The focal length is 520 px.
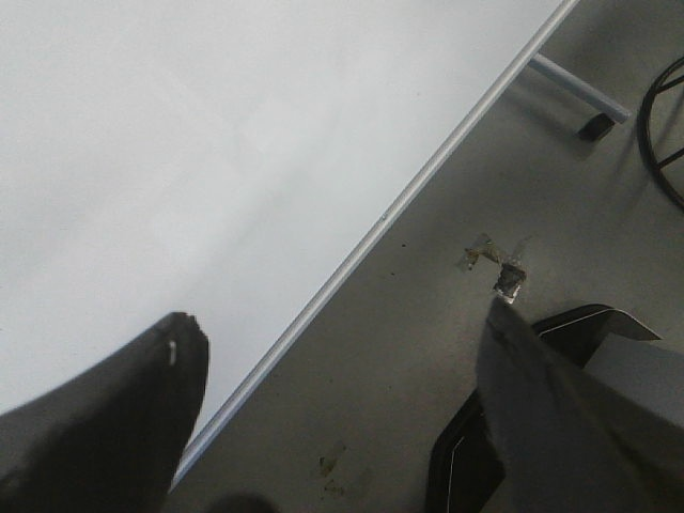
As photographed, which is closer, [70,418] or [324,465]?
[70,418]

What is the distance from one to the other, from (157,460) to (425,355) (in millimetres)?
1027

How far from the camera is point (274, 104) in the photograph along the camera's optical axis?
350 millimetres

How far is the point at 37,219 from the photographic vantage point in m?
0.285

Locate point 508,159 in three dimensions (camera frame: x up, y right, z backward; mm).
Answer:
(163, 370, -1176)

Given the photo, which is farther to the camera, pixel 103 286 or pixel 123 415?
pixel 103 286

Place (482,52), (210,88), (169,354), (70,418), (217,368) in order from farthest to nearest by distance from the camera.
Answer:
(482,52) > (217,368) > (210,88) > (169,354) > (70,418)

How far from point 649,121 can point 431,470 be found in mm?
890

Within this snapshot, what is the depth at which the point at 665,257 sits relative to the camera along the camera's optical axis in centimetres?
110.1

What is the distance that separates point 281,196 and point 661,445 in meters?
0.333

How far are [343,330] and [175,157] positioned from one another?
0.826 m

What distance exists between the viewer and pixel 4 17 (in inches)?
9.51

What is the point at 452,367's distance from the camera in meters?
1.069

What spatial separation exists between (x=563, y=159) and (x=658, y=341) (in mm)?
436

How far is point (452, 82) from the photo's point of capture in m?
0.457

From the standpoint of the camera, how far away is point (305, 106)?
0.366m

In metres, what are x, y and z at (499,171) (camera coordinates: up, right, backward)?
(0.136, 0.349, -1.171)

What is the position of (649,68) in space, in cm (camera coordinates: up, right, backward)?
(37.5, 70.1, -121.0)

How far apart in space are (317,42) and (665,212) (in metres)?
1.051

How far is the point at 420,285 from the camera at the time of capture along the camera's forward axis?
111.5 cm

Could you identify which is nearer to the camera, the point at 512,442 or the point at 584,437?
the point at 584,437

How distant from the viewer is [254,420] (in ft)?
3.489

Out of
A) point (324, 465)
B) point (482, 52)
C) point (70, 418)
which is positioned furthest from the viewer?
point (324, 465)
